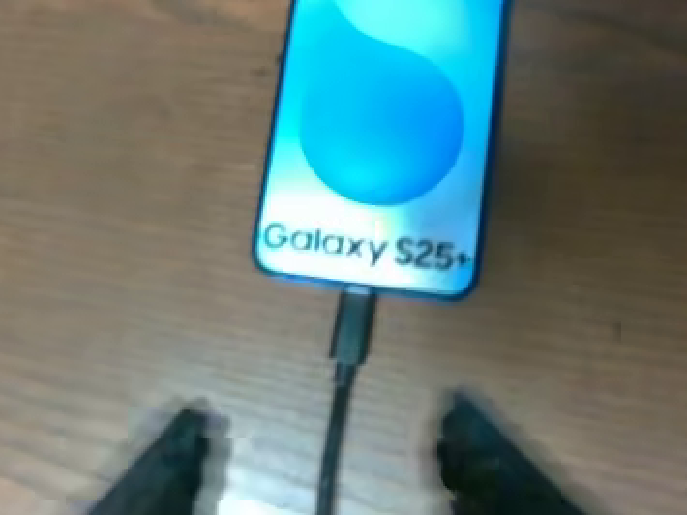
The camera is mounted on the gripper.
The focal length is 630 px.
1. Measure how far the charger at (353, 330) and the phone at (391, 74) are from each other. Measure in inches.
They're about 3.4 in apart.
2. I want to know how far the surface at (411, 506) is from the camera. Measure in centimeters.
Roughly 20.3 cm.
